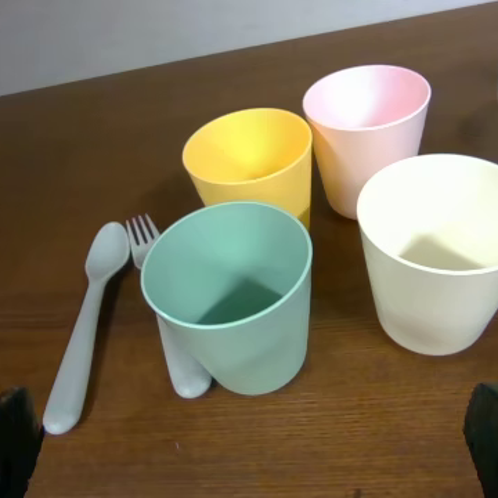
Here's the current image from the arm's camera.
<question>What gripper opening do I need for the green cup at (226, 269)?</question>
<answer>2.9 inches</answer>
